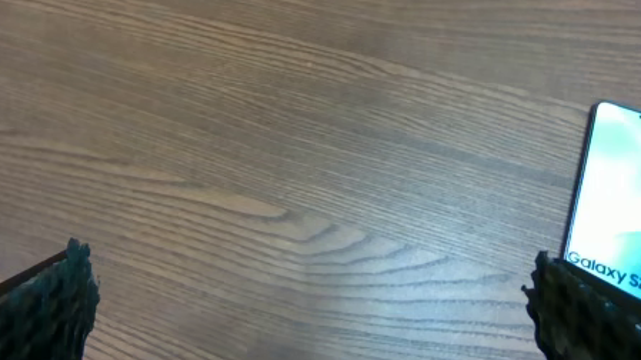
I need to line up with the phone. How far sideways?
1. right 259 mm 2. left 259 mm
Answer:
1
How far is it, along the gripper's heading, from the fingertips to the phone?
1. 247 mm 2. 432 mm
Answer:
1
